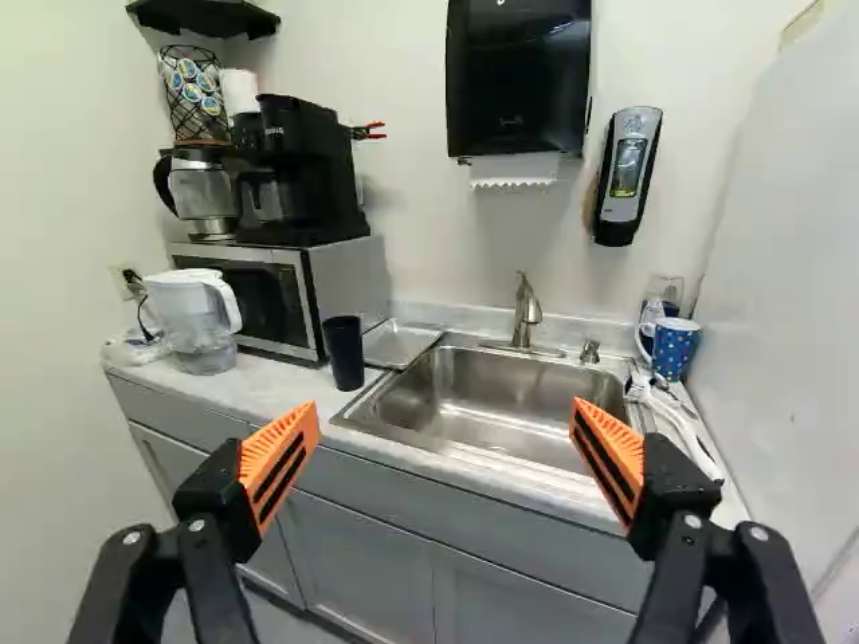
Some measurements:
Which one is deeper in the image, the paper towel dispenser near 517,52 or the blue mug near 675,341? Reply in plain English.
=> For the blue mug near 675,341 versus the paper towel dispenser near 517,52, the deeper object is the blue mug.
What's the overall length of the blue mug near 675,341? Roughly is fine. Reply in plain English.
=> At its longest, the blue mug near 675,341 measures roughly 0.16 m.
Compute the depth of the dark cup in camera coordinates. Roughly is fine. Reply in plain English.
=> From where the picture was taken, the dark cup is about 0.74 m away.
